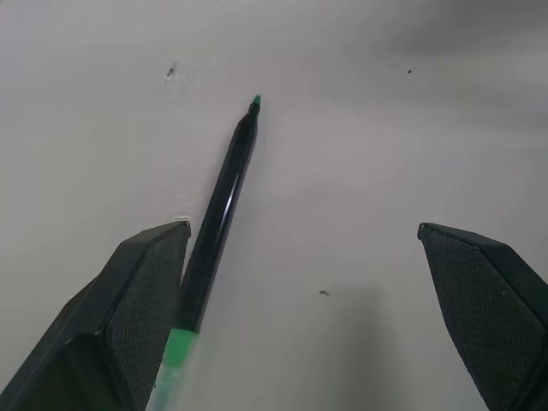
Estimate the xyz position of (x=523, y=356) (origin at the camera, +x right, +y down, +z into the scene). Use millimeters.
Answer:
(46, 27, 61)

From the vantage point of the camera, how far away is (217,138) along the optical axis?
0.147m

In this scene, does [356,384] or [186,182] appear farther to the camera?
[186,182]

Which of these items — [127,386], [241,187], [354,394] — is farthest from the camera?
[241,187]

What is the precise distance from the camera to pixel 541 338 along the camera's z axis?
0.057 meters

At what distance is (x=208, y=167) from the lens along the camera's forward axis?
14.1 cm

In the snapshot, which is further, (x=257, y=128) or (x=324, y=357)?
(x=257, y=128)

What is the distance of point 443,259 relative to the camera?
0.088 metres

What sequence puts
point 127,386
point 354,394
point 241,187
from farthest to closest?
1. point 241,187
2. point 354,394
3. point 127,386

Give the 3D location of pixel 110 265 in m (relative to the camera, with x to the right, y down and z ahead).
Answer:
(-0.034, 0.012, 0.068)

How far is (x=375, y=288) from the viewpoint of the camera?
11.2cm

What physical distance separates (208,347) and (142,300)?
0.159ft

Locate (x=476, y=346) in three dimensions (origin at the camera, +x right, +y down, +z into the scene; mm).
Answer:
(45, 31, 74)

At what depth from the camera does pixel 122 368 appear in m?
0.060

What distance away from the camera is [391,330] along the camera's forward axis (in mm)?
105

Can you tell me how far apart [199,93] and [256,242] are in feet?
0.260

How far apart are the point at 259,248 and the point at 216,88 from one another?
0.083 m

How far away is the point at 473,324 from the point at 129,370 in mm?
73

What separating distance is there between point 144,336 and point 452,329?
2.88 inches

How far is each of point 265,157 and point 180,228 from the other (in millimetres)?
59

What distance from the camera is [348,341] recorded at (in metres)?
0.105

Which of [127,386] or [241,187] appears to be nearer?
[127,386]

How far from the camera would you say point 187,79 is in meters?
0.163
